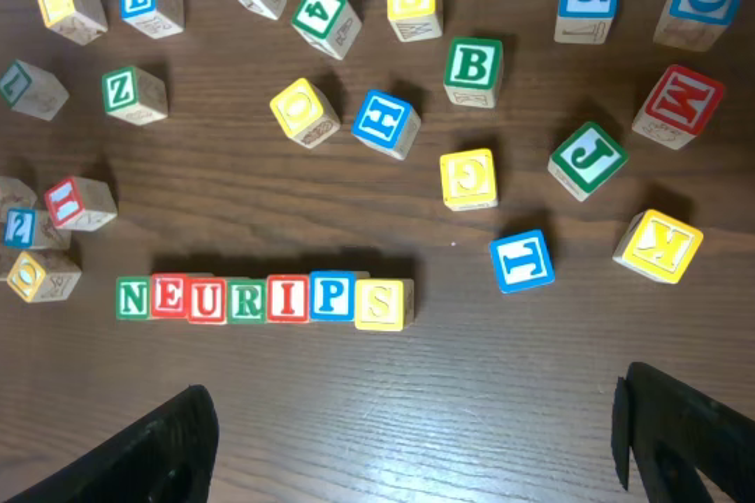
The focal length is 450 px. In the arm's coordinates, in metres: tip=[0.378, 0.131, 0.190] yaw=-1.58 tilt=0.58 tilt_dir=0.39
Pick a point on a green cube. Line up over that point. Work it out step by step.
Green cube: pixel (587, 159)
Going straight down, the gripper lands at: (483, 335)
Gap right in the image ≈ 0.060 m
Gap up in the image ≈ 0.099 m
Image right, in the arm's axes = (cos(yaw), sin(yaw)) = (cos(-1.58), sin(-1.58)) = (-0.009, -1.000)
Image up, in the arm's axes = (-sin(yaw), cos(yaw)) = (1.000, -0.009)
Move = gap right * image right + gap up * image up = 0.060 * (-0.009, -1.000) + 0.099 * (1.000, -0.009) = (0.098, -0.061) m
New position = tip + move = (0.378, 0.131) + (0.098, -0.061) = (0.476, 0.070) m
Distance to move = sqrt(0.098^2 + (-0.061)^2) = 0.115 m
Already lined up (within 0.02 m)? 0.115 >= 0.02, so no
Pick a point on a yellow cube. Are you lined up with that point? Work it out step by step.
Yellow cube: pixel (386, 312)
Going straight down, the gripper lands at: (483, 335)
Gap right in the image ≈ -0.054 m
Gap up in the image ≈ 0.015 m
Image right, in the arm's axes = (cos(yaw), sin(yaw)) = (cos(-1.58), sin(-1.58)) = (-0.009, -1.000)
Image up, in the arm's axes = (-sin(yaw), cos(yaw)) = (1.000, -0.009)
Move = gap right * image right + gap up * image up = -0.054 * (-0.009, -1.000) + 0.015 * (1.000, -0.009) = (0.015, 0.054) m
New position = tip + move = (0.378, 0.131) + (0.015, 0.054) = (0.393, 0.185) m
Distance to move = sqrt(0.015^2 + 0.054^2) = 0.056 m
Lined up (within 0.02 m)? 0.056 >= 0.02, so no
